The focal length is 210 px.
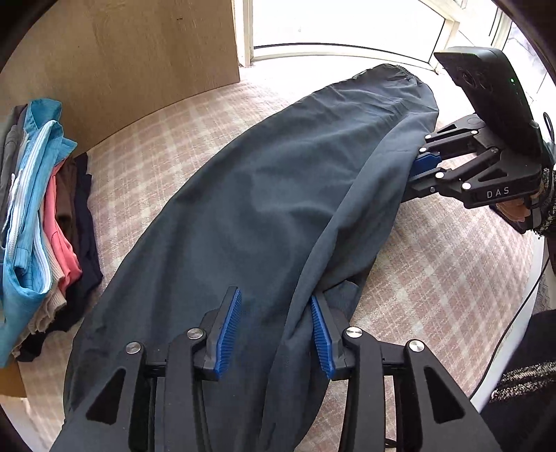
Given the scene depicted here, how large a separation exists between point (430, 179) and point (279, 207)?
135 mm

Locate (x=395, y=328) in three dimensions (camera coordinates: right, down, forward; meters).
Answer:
(0.111, 0.084, 0.162)

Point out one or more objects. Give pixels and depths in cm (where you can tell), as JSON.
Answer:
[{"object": "wooden board", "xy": [122, 63]}, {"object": "black cable", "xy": [511, 323]}, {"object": "pink checked cover", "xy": [441, 278], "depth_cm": 18.2}]

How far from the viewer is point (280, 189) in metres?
0.198

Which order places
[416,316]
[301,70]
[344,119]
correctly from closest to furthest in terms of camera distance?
[416,316]
[344,119]
[301,70]

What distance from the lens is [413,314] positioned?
0.549 feet

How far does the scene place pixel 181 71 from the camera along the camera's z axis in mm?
239

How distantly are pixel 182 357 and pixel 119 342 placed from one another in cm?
12.8

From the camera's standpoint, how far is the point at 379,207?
154mm

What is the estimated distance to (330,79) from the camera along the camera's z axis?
1.092ft

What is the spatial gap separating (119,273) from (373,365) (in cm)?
19.7

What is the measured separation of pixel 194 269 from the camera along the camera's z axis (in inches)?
6.58

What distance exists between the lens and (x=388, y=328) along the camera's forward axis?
162mm

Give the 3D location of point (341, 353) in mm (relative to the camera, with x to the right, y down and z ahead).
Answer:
(25, 44, 69)

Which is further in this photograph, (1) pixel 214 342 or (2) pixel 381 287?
(2) pixel 381 287

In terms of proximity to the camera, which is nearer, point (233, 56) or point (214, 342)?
point (214, 342)

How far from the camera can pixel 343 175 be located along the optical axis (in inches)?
8.25

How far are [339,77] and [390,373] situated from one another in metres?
0.483
